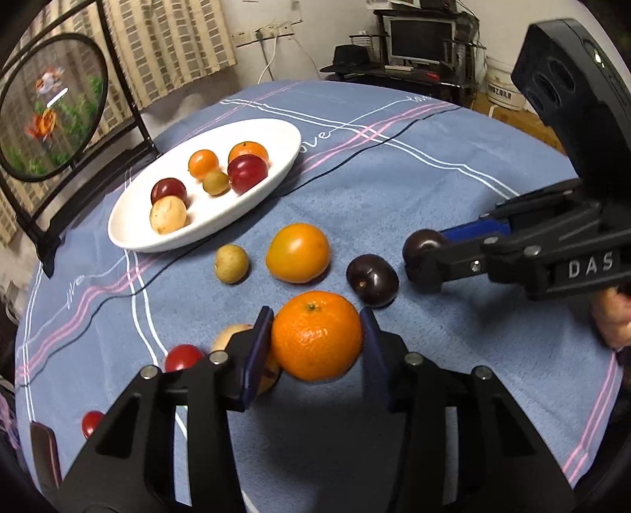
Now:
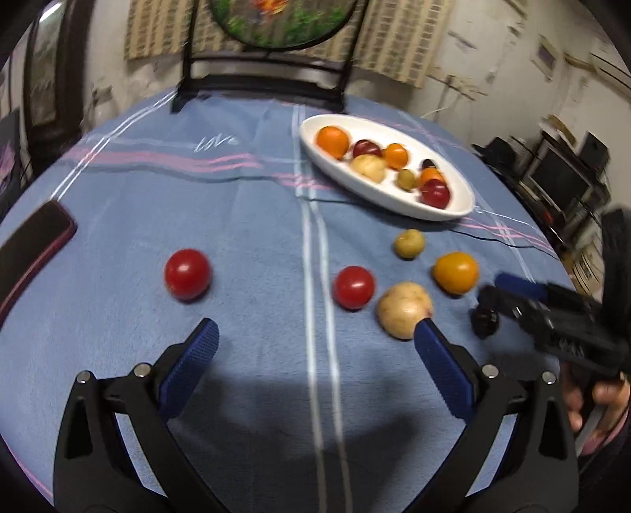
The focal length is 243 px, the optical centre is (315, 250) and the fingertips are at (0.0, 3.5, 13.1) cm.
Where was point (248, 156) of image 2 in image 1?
[90, 288]
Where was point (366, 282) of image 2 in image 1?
[184, 359]
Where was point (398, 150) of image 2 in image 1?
[198, 159]
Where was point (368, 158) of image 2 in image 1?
[154, 209]
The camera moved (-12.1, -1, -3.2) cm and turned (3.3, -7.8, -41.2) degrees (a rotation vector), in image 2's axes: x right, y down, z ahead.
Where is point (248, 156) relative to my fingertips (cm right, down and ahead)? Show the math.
In image 1: (90, 288)
Lens distortion: too large to triangulate
Depth by eye ≈ 24.3 cm
Right of the camera ≈ -7.3 cm
Down from the camera ≈ -10.1 cm
Offset = (right, down, depth) − fingertips = (-7.3, -10.1, 24.3) − (0.0, 3.5, 13.1) = (-7.3, -13.6, 11.2) cm
Is that point where the fingertips would close? no
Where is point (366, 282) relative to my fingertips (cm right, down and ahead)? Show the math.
In image 1: (184, 359)
Lens distortion: too large to triangulate
Depth by eye ≈ 15.4 cm
Right of the camera = (x − centre x) × depth / focal length = (366 − 315) × 15.4 / 243 = 3.2 cm
Down from the camera = (y − centre y) × depth / focal length = (282 − 250) × 15.4 / 243 = 2.0 cm
Offset = (right, down, depth) − fingertips = (3.2, 2.0, 15.4) − (0.0, 3.5, 13.1) = (3.2, -1.5, 2.3) cm
Is that point where the fingertips would close? no
